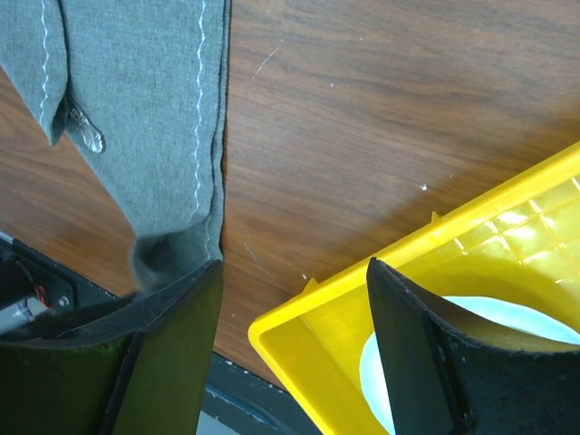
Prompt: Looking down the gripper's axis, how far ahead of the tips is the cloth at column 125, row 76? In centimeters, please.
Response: 24.4

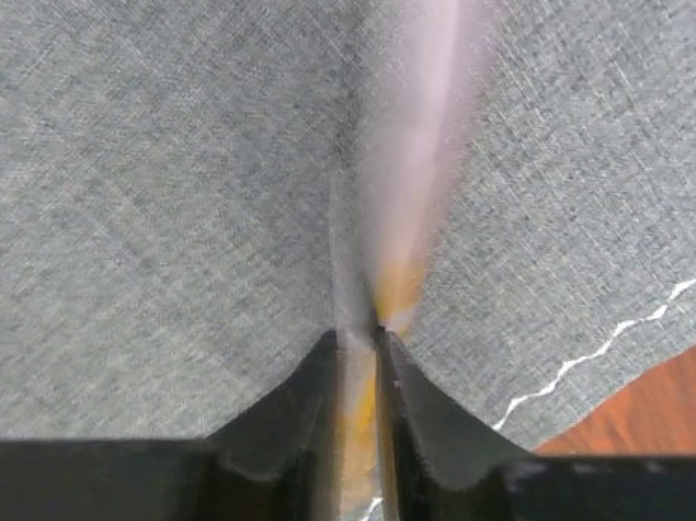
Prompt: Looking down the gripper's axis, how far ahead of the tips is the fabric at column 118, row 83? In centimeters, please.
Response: 6.0

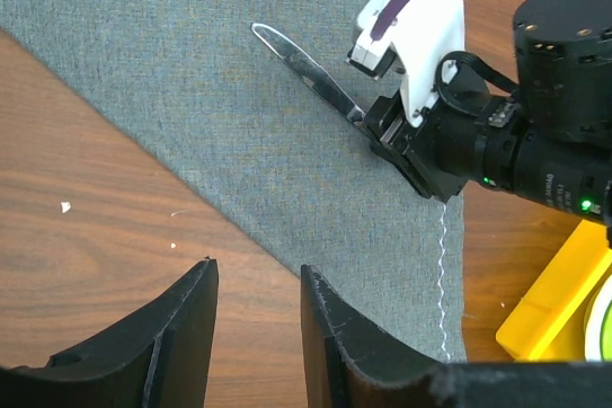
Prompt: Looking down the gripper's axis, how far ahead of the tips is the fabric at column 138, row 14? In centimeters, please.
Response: 24.9

